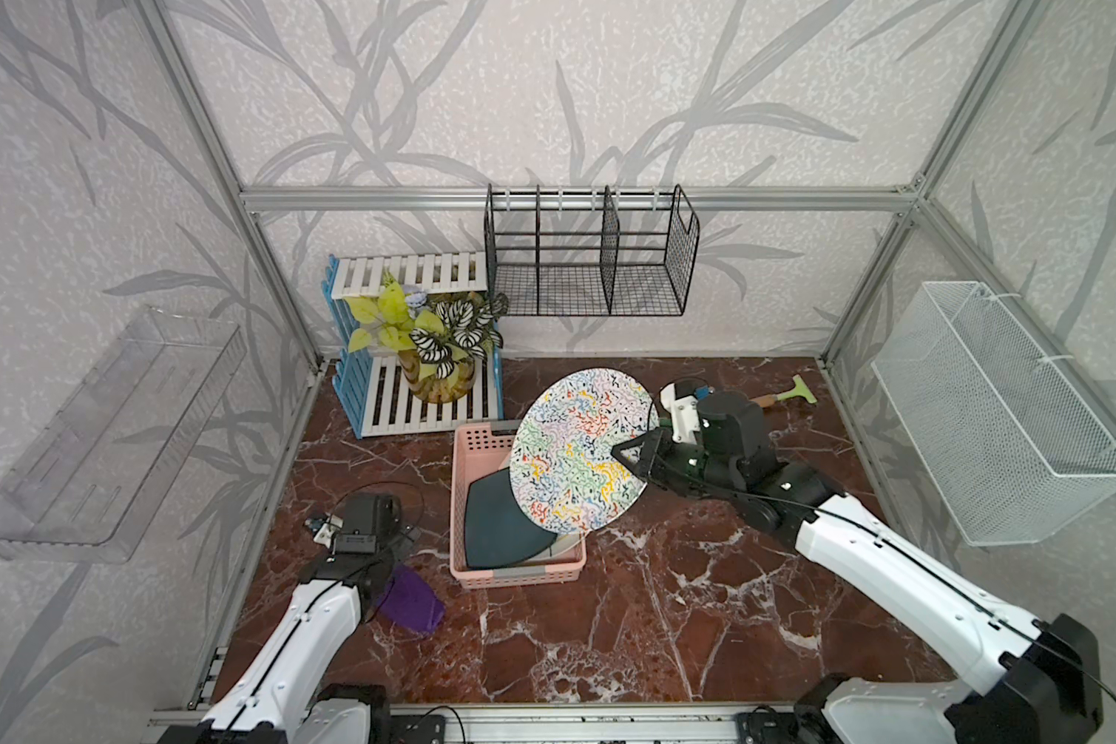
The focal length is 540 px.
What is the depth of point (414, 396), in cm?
113.8
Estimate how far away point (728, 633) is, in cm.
85.0
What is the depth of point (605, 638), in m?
0.85
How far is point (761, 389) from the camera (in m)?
1.18
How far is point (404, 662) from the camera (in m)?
0.82
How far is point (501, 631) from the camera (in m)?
0.85
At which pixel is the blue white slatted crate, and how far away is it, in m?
(372, 396), 1.141 m
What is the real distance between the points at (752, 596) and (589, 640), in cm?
27.9
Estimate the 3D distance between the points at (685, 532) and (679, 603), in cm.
12.9
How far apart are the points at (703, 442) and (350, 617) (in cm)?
42.6
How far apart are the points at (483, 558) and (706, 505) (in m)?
0.41
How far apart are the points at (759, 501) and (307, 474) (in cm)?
83.2
